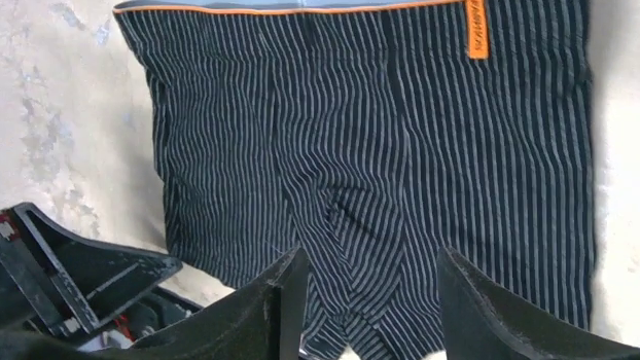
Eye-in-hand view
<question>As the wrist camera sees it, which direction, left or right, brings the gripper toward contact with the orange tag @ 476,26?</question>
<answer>right</answer>
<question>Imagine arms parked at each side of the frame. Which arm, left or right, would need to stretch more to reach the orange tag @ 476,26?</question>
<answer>left</answer>
